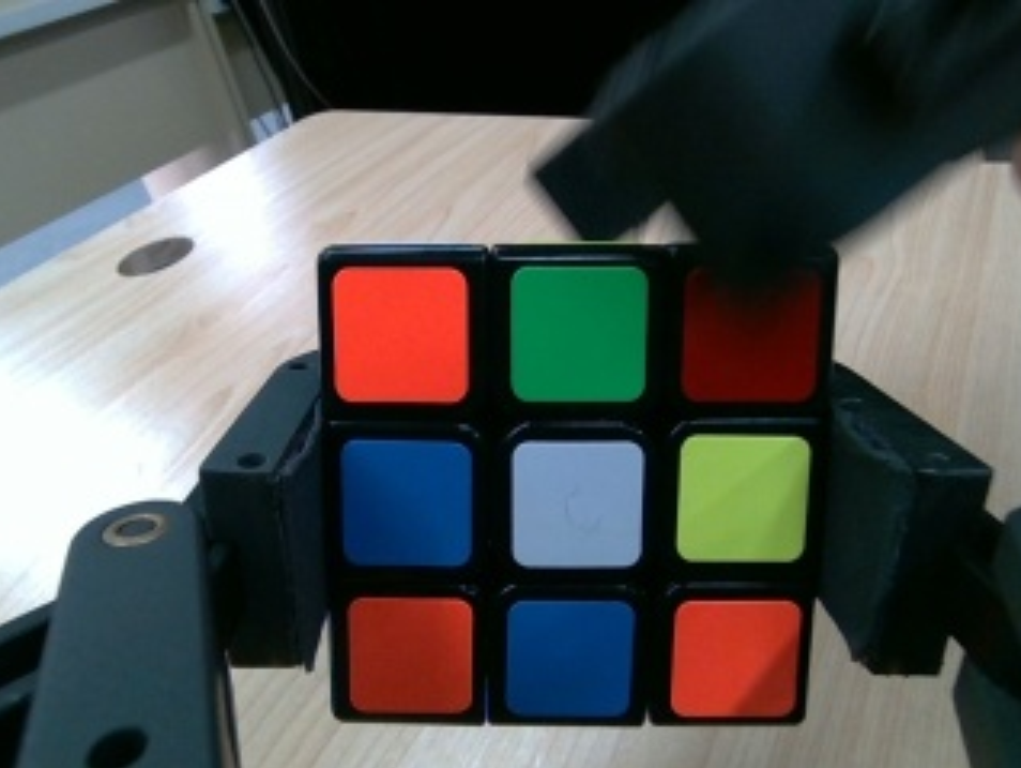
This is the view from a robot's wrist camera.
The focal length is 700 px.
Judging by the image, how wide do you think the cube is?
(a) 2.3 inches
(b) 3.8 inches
(a)
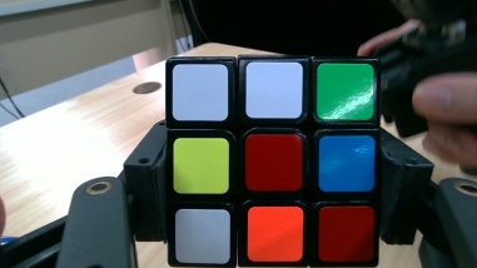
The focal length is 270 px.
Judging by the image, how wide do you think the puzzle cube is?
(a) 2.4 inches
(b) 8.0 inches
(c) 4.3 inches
(a)
